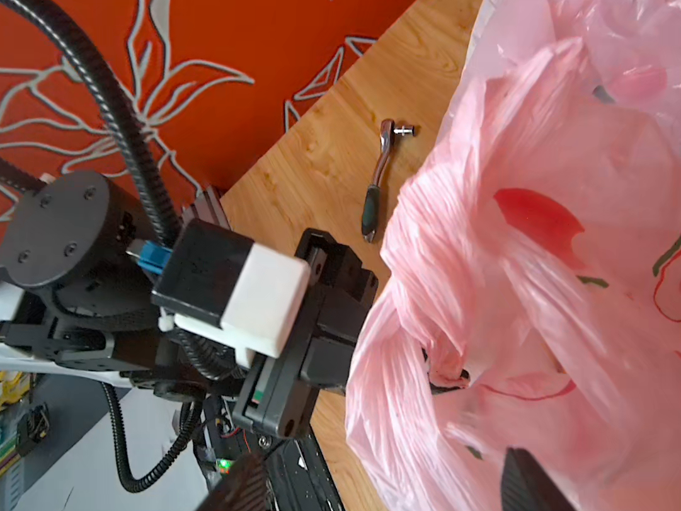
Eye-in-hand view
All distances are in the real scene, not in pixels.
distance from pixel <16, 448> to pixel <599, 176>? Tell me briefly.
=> About 892 millimeters apart.
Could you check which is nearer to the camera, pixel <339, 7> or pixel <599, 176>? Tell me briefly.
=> Closer: pixel <599, 176>
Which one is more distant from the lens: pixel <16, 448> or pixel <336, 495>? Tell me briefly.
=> Pixel <16, 448> is further.
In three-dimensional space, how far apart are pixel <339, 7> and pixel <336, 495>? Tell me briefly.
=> Around 600 millimeters.
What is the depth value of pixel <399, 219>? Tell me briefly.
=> Maybe 146 millimeters.
